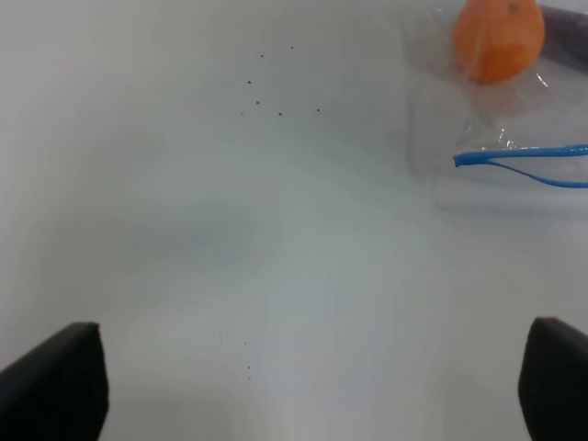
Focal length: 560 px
Q1. The spot at x=427, y=216 — depth in centimeters?
A1. Approximately 38.2cm.

Q2. Estimate how far from the lens the spot at x=227, y=394 is. I need it in centimeters.
A2. About 30.6cm from the camera.

Q3. Straight-line distance, the spot at x=211, y=289 to the spot at x=427, y=216 in centimeters?
A3. The distance is about 15.4cm.

Q4. What's the camera's distance to the spot at x=254, y=112 in centimeters?
A4. Its depth is about 44.8cm.

Q5. Could you work out the distance between the spot at x=199, y=127 and the spot at x=254, y=112 in centimeters?
A5. I get 4.5cm.

Q6. What's the z-distance of the spot at x=199, y=127 from the camera in centimeters?
A6. Maybe 43.6cm.

